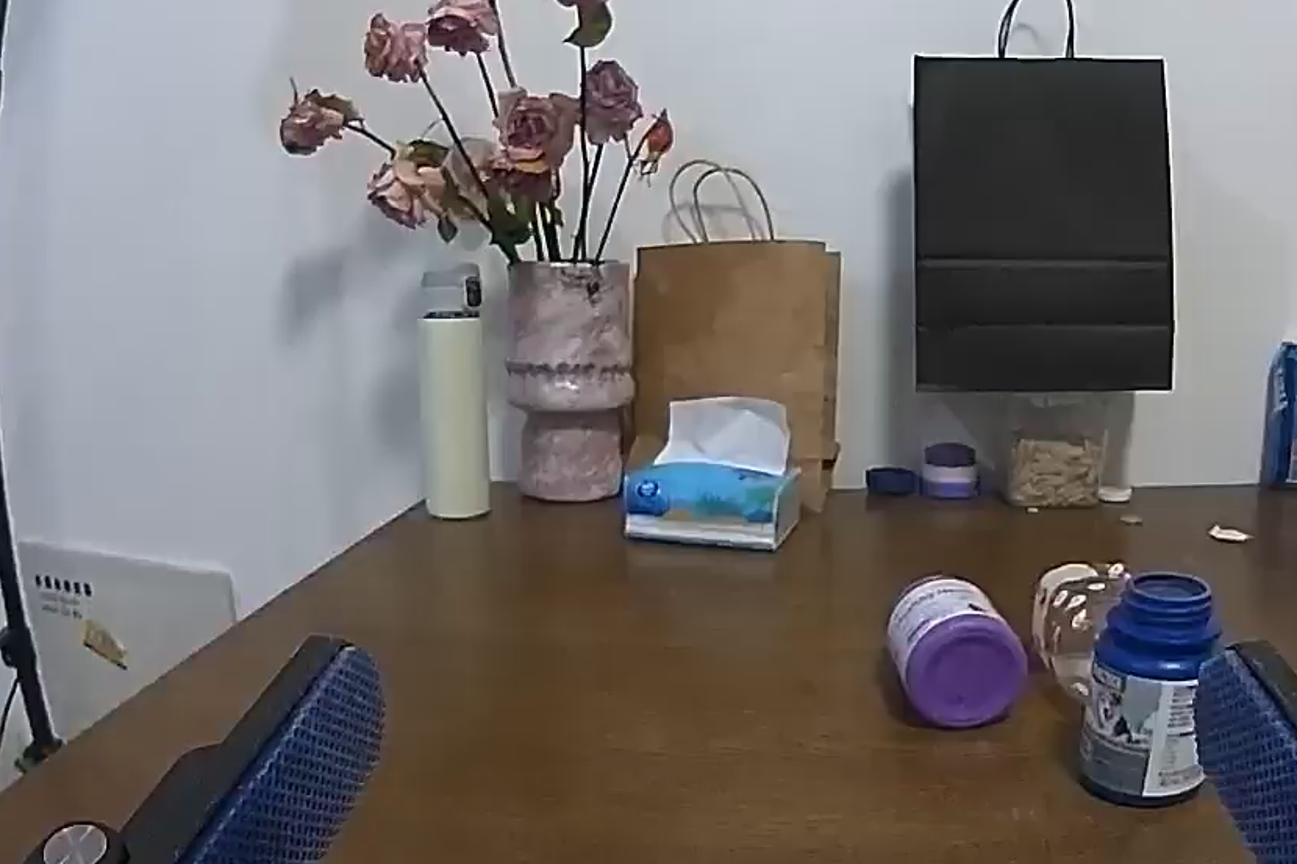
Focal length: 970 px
Of the purple bottle near (953, 653) and the upright blue bottle near (1146, 692), the shallower in depth is the upright blue bottle.
Of the tissue box and the brown wooden table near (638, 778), the shallower in depth is the brown wooden table.
The true width of the purple bottle near (953, 653) is 6.6 cm.
